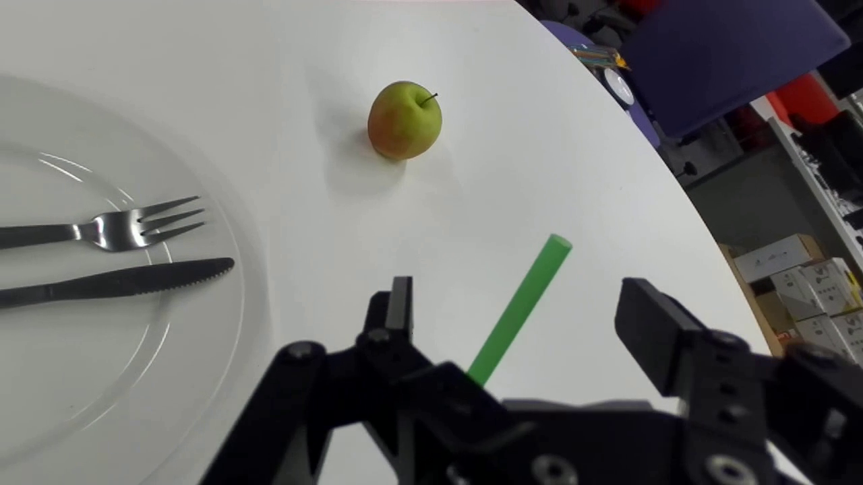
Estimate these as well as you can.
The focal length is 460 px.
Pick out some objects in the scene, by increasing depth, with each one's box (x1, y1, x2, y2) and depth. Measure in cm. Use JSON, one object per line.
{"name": "green stick", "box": [467, 234, 572, 385], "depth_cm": 14.5}
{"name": "white plate", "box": [0, 77, 245, 485], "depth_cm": 23.6}
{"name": "black knife", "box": [0, 257, 235, 309], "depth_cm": 25.6}
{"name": "fork", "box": [0, 196, 204, 252], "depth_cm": 27.5}
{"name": "green red apple", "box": [367, 81, 442, 161], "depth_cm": 40.8}
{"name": "blue chair", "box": [620, 0, 850, 137], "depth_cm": 146.1}
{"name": "blue chair", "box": [541, 20, 660, 148], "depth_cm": 150.6}
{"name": "cardboard box", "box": [833, 311, 863, 364], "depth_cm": 156.3}
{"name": "cardboard box", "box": [802, 258, 863, 315], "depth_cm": 158.0}
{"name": "white box", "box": [796, 315, 858, 362], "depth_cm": 161.6}
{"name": "cardboard box", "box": [719, 244, 784, 357], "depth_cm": 165.5}
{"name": "cardboard box", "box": [770, 266, 827, 321], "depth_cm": 168.3}
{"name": "white box", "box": [734, 234, 823, 283], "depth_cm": 168.3}
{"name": "cardboard box", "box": [755, 292, 796, 336], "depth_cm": 171.4}

